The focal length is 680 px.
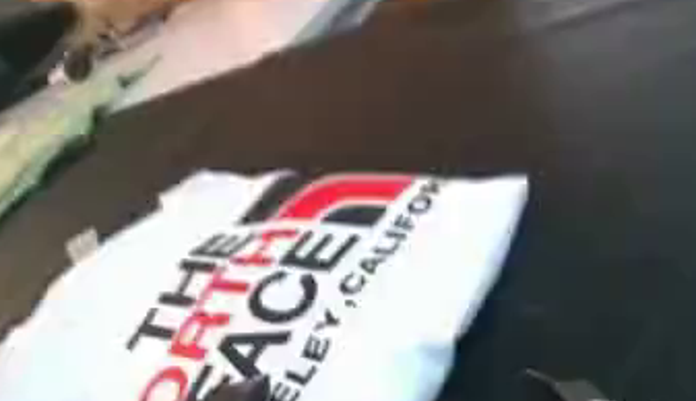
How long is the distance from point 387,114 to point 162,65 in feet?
2.203

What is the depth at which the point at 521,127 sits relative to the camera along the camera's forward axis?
378mm

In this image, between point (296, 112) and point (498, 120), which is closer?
point (498, 120)

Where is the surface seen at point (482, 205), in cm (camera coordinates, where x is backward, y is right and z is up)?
(-31.4, 6.3, -0.3)

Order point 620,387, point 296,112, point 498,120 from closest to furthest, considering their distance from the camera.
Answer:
point 620,387
point 498,120
point 296,112

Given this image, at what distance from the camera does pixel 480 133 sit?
0.395 metres

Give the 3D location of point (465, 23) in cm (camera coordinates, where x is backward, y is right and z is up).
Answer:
(-54.5, 9.5, 14.2)

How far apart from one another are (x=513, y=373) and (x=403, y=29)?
42.6cm

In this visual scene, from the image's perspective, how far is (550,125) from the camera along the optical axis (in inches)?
14.27

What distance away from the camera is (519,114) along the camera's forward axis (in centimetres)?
39.0

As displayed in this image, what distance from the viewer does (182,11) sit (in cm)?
137.2

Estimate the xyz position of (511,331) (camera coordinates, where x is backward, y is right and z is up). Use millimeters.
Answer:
(-258, 63, -51)

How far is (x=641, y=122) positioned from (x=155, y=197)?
0.416 m

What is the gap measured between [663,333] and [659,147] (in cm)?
11.0

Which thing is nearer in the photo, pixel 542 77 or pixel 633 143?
pixel 633 143

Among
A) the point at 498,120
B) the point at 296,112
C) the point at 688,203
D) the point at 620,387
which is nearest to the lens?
the point at 620,387

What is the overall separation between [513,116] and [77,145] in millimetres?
680

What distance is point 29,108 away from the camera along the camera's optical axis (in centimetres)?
134.1

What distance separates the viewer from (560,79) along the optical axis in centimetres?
39.5

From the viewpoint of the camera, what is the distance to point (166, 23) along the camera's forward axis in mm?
1355

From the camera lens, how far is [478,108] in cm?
42.1

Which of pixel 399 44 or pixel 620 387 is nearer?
pixel 620 387

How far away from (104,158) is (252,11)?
354 mm
